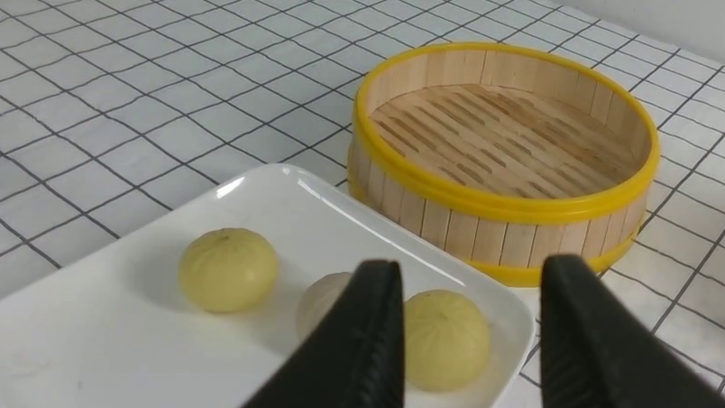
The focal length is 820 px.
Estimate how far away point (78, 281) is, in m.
0.474
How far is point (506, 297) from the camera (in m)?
0.489
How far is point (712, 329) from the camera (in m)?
0.519
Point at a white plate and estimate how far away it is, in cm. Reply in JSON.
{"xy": [94, 345], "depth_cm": 44.7}
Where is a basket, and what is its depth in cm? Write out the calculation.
Position in the image: (507, 153)
Edges: (362, 84), (640, 223)
Apparent size = sqrt((640 - 362)^2 + (223 - 84)^2) = 311 px
Actual size ≈ 22.3 cm
Distance = focal length * actual size / apparent size = 820 * 22.3 / 311 = 58.8 cm
